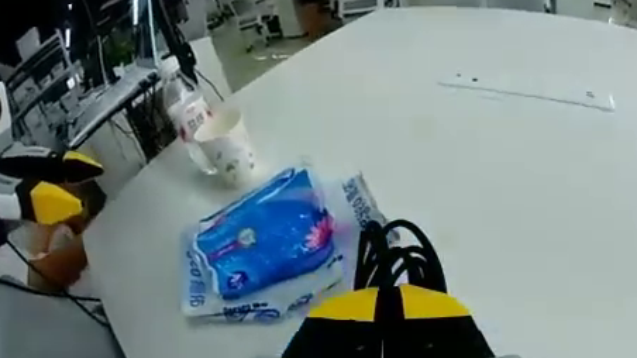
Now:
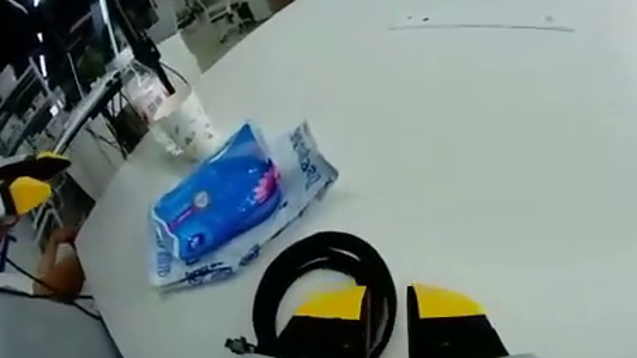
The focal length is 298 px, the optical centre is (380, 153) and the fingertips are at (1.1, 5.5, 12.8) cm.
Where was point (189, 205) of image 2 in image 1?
[232, 240]
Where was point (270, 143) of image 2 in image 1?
[325, 190]
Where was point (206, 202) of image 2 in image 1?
[251, 240]
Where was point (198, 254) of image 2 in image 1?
[240, 293]
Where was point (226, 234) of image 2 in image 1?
[273, 278]
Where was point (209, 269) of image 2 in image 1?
[251, 309]
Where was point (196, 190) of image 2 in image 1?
[242, 227]
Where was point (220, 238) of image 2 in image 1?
[266, 281]
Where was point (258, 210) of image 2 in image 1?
[311, 259]
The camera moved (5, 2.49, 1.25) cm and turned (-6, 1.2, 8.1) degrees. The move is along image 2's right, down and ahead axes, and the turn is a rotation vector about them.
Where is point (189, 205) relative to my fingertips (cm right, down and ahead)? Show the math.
Same point in image 1: (232, 240)
Lens distortion: too large to triangulate
Depth by eye ≈ 23.9 cm
Right of the camera ≈ -18.2 cm
Down from the camera ≈ 4.9 cm
From the fingertips = (right, down, depth) − fingertips = (-18.2, 4.9, 23.9) − (1.1, 5.5, 12.8) = (-19.3, -0.6, 11.1) cm
Between the fingers? no
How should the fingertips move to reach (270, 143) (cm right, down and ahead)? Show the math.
Same point in image 1: (325, 190)
Lens distortion: too large to triangulate
Depth by eye ≈ 30.4 cm
Right of the camera ≈ -11.8 cm
Down from the camera ≈ -1.2 cm
From the fingertips = (right, down, depth) − fingertips = (-11.8, -1.2, 30.4) − (1.1, 5.5, 12.8) = (-12.9, -6.7, 17.6) cm
Between the fingers? no
